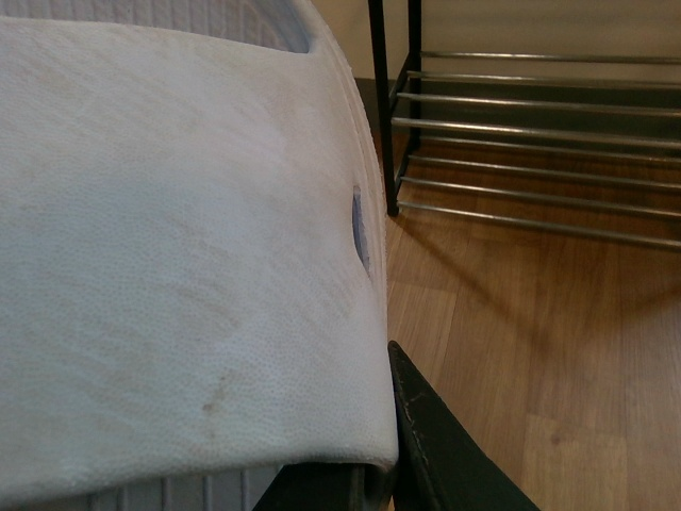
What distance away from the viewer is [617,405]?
1.593ft

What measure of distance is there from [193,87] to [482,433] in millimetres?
514

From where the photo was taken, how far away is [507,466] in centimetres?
46.8

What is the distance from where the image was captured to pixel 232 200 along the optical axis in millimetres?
67

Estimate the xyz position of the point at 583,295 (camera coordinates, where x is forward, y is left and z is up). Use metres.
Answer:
(0.573, -0.331, -0.047)

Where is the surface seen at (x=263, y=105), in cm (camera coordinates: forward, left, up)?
(8.0, 1.5, 2.9)

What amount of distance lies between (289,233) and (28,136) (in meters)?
0.043

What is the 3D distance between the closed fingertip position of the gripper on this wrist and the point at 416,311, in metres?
0.506

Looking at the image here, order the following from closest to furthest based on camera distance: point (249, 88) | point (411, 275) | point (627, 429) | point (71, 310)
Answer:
1. point (71, 310)
2. point (249, 88)
3. point (627, 429)
4. point (411, 275)

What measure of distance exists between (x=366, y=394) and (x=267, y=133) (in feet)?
0.161

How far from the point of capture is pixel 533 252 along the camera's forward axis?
624mm

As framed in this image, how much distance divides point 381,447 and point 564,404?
1.702 ft

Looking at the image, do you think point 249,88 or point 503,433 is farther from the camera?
point 503,433

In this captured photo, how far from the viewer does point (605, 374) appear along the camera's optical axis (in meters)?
0.508

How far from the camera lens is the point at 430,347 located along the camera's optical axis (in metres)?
0.561

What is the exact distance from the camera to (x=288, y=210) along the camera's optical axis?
7.0cm

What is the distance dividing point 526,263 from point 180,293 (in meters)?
0.627

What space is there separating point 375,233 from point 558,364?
1.730 ft

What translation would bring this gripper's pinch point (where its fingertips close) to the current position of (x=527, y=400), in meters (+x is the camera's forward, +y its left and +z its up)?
(0.404, -0.215, -0.145)

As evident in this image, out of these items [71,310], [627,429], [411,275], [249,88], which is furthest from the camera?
[411,275]

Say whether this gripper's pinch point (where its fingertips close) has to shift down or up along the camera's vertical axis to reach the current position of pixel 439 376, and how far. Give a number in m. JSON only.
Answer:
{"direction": "down", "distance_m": 0.125}

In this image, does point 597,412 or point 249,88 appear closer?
point 249,88

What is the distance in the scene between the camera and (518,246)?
0.633m

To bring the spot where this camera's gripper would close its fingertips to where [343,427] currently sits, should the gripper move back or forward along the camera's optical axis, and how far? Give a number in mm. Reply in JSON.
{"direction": "back", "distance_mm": 36}

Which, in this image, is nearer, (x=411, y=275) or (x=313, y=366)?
(x=313, y=366)

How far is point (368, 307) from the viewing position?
0.076 meters

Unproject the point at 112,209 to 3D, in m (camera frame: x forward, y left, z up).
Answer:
(0.062, 0.034, 0.008)
